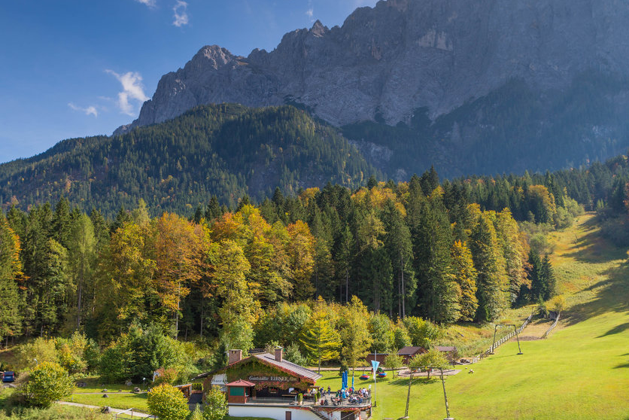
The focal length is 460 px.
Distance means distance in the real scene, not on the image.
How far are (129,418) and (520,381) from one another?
41.2 metres

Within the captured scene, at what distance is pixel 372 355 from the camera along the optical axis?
72021mm

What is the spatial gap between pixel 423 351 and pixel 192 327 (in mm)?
37135

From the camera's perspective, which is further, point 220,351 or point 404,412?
point 220,351

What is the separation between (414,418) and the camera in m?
45.1

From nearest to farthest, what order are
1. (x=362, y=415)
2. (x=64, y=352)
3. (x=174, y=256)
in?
(x=362, y=415) → (x=64, y=352) → (x=174, y=256)

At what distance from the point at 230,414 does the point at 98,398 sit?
14.9 metres

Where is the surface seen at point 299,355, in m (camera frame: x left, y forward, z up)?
(2.19, 62.14, -20.37)

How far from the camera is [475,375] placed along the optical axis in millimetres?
56855

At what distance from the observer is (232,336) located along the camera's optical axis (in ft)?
208

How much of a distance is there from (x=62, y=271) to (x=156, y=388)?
138ft

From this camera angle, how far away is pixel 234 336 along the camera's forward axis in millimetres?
63419

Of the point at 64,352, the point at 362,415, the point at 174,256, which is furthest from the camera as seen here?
the point at 174,256

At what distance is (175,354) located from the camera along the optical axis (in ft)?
193

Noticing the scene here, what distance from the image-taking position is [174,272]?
2665 inches

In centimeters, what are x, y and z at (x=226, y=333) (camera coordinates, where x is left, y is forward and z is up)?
(1273, 6469, -1808)

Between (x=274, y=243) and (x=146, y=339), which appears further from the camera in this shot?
(x=274, y=243)

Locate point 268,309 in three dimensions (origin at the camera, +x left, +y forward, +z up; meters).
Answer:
(7.59, 74.41, -16.70)

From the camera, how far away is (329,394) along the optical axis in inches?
2015

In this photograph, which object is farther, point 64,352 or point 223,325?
point 223,325

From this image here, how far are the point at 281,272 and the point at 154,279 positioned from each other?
2125 cm

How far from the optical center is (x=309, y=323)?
219 ft

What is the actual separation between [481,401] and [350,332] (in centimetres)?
2515
